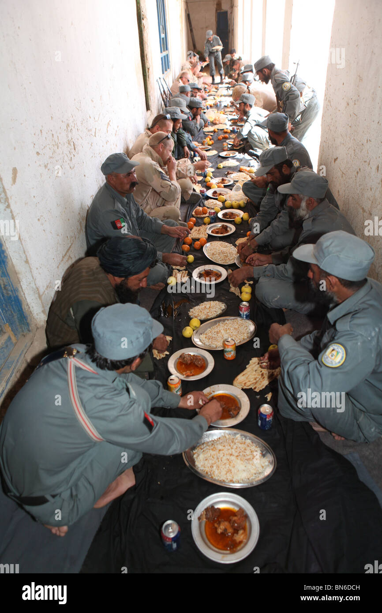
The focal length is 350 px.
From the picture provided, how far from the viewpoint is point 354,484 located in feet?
7.75

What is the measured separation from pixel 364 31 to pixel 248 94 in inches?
221

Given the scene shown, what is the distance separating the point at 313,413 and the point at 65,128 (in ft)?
12.0

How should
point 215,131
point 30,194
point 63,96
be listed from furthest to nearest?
1. point 215,131
2. point 63,96
3. point 30,194

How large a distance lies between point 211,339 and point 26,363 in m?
1.70

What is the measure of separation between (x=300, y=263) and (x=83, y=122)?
312cm

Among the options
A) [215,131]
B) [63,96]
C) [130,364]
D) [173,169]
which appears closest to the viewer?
[130,364]

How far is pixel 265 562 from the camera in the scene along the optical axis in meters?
2.08

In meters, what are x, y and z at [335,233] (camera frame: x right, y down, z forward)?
(0.96, -0.48, 2.33)

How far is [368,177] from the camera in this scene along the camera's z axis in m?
3.81

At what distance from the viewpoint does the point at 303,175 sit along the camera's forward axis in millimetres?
3744

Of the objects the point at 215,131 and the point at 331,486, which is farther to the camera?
the point at 215,131

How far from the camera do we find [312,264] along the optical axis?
244cm

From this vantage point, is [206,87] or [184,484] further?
[206,87]

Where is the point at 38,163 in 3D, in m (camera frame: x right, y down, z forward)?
(-1.34, -1.25, 3.07)

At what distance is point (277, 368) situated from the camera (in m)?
3.16

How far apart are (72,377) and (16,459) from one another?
1.81 feet

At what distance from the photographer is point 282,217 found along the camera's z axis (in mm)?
4586

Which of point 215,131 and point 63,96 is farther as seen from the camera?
point 215,131

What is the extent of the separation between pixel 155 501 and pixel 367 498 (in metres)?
1.41

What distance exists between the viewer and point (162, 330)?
7.18 feet

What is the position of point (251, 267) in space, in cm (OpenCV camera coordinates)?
(73, -47, 425)

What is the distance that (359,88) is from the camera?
4.09 meters
